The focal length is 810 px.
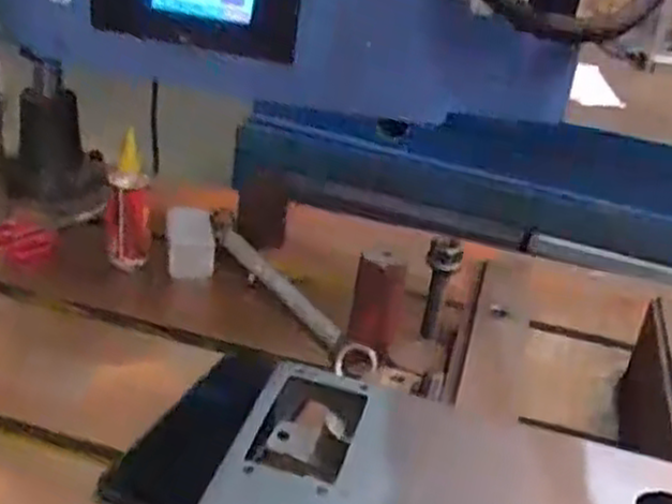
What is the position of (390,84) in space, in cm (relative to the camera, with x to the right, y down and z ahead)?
(5.1, -15.8, 76.0)

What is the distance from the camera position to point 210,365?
0.62 metres

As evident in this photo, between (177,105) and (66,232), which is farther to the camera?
(177,105)

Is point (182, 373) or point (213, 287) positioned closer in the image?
point (182, 373)

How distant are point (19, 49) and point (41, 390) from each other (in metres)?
0.42

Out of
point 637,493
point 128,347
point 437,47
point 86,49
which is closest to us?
point 637,493

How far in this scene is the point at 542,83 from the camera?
737mm

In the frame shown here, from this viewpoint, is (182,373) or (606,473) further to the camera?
(182,373)

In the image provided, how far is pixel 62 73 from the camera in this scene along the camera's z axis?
90.6 centimetres

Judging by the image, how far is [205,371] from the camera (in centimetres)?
61.2

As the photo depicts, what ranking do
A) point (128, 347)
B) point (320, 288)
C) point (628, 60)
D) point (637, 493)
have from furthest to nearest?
point (628, 60), point (320, 288), point (128, 347), point (637, 493)

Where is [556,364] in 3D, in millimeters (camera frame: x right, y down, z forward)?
(192, 97, 703)

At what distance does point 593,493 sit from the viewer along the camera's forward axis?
1.247 feet

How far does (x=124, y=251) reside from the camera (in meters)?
0.75

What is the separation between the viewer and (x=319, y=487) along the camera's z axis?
1.206 feet

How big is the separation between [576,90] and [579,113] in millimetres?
86

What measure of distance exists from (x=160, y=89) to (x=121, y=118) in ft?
0.23

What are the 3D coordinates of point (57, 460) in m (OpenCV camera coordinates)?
(-0.189, 0.141, 0.546)

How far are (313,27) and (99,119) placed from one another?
36.1cm

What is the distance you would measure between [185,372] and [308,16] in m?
0.34

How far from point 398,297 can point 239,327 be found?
0.514 feet

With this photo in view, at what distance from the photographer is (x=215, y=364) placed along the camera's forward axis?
2.026 ft

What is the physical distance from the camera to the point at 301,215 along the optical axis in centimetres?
82.4
